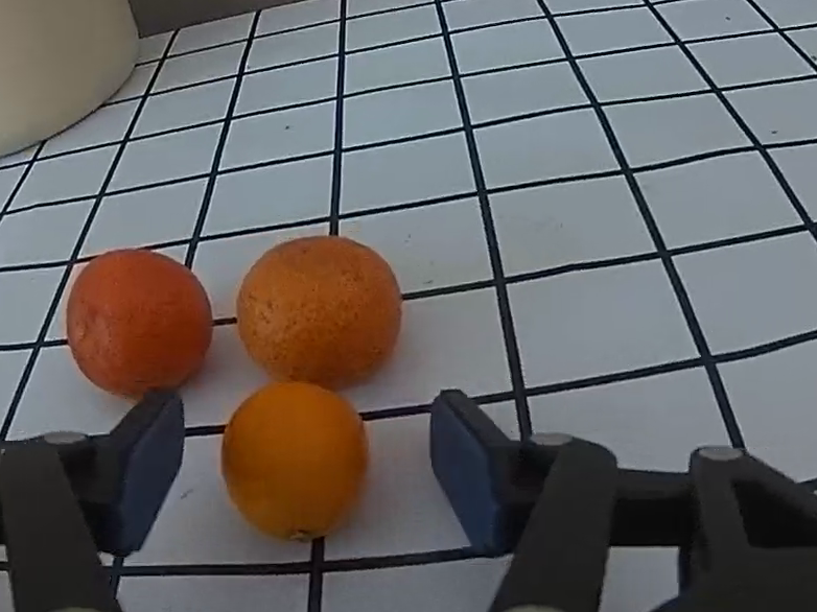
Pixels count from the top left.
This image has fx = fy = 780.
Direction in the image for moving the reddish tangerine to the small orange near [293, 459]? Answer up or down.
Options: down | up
down

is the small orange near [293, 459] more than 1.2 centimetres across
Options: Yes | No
Yes

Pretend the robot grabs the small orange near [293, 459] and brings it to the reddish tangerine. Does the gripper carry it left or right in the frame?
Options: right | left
left

